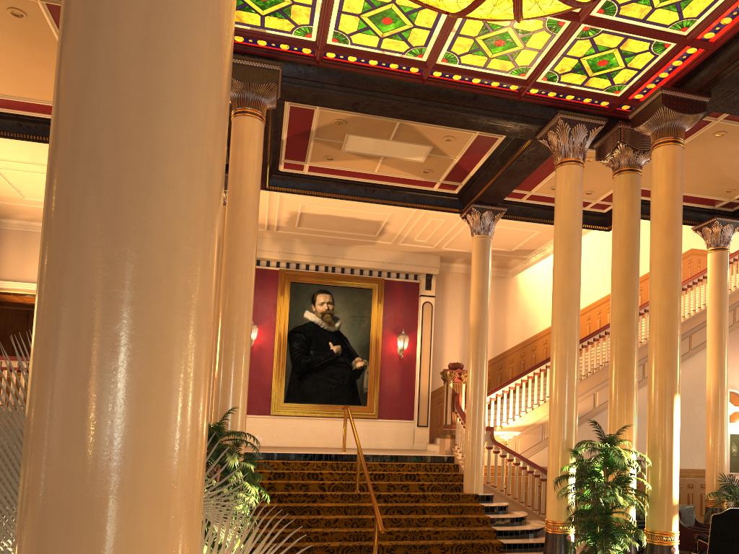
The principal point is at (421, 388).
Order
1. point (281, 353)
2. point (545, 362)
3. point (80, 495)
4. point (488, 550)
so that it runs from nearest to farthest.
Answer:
point (80, 495)
point (488, 550)
point (545, 362)
point (281, 353)

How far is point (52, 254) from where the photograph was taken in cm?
122

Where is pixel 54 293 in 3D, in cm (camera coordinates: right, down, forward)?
(-70, -18, 120)

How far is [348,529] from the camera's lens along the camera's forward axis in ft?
30.4

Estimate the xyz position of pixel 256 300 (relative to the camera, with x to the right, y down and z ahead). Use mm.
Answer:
(-3830, -2068, 14689)

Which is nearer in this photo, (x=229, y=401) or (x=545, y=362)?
(x=229, y=401)

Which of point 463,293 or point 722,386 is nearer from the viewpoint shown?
point 722,386

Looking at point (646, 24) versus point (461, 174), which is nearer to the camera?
point (646, 24)

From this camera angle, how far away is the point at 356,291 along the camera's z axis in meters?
15.3

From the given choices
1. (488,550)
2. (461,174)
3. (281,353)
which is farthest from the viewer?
(281,353)

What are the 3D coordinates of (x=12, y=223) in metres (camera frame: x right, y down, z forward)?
(-8.91, -3.59, 13.68)

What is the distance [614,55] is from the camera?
6982 mm

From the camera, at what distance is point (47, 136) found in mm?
8910

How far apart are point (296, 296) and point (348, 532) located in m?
7.46

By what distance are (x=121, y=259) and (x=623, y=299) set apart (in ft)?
24.5

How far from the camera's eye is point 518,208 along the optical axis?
37.8 ft

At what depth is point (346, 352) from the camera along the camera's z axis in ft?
49.6

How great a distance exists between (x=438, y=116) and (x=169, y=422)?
7.51 m

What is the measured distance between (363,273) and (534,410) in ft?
19.0

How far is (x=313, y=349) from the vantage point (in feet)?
49.0

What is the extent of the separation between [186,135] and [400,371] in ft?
46.5

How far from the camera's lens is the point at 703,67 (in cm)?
708

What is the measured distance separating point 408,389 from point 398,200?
18.3 ft
